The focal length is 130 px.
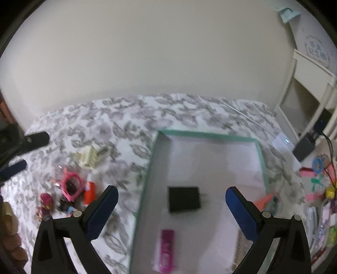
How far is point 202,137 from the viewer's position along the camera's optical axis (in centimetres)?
27.7

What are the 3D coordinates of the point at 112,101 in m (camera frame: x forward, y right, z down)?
(0.419, -0.213, -0.172)

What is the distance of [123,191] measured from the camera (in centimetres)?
22.9

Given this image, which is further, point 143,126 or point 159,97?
point 159,97

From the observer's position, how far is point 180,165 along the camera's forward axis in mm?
256

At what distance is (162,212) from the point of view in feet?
0.663

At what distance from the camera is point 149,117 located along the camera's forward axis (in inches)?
13.70

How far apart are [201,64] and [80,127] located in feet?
1.454

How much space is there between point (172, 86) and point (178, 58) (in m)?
0.105

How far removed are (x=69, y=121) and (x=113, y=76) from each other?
237mm

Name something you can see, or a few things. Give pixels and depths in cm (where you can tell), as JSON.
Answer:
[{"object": "small doll", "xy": [44, 205]}, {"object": "white shelf", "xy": [314, 80]}, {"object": "orange-and-blue case", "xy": [267, 202], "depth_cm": 13.9}, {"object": "magenta lighter", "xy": [166, 251], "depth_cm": 15.2}, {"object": "green-rimmed tray", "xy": [207, 135], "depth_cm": 27.2}, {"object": "gold lighter", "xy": [238, 251]}]

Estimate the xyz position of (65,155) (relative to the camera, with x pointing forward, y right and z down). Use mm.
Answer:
(285, -306, 21)

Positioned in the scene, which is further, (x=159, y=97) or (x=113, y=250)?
(x=159, y=97)

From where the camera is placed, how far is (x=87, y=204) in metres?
0.192

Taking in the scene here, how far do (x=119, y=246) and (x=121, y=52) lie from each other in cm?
52.0

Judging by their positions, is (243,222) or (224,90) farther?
(224,90)

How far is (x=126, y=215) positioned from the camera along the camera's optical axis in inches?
7.88

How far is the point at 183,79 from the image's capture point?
39.1 centimetres
